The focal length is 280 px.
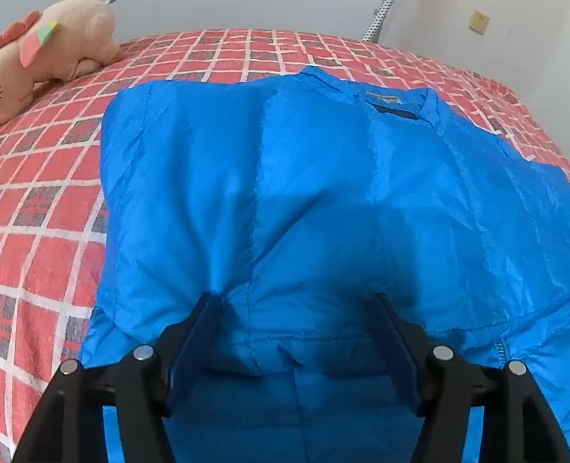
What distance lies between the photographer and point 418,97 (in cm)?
29.3

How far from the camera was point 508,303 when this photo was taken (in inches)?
4.56

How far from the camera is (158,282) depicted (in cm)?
10.6

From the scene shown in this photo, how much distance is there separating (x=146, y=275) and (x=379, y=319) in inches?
3.75

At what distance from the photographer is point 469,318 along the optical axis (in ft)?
0.37

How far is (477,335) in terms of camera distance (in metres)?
0.11

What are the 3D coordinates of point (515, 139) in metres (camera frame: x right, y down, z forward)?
(0.387, -0.157, 0.326)

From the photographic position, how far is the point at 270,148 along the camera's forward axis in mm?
130

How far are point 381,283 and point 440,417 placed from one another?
0.239 ft

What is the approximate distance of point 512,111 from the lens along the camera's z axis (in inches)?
16.89

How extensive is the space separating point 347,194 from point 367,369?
0.268ft

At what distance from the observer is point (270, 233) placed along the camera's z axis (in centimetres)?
12.0

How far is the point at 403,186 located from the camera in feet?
0.44

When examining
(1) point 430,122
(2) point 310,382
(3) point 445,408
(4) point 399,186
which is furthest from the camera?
(1) point 430,122

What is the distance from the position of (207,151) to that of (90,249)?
0.10 meters

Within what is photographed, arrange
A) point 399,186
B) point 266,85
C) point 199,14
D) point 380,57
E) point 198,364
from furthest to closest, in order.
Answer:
point 199,14 > point 380,57 > point 266,85 > point 399,186 > point 198,364

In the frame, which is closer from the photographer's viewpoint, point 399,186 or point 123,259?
point 123,259

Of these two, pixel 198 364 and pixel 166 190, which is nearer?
pixel 198 364

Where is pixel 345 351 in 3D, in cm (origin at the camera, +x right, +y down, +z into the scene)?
(2.5, 5.0, 10.6)

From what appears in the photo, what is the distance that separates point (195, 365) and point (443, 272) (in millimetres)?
118

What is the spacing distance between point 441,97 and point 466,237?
34.5 centimetres

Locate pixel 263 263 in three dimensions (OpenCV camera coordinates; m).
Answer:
(-0.009, 0.013, 0.116)

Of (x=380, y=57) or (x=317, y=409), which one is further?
(x=380, y=57)
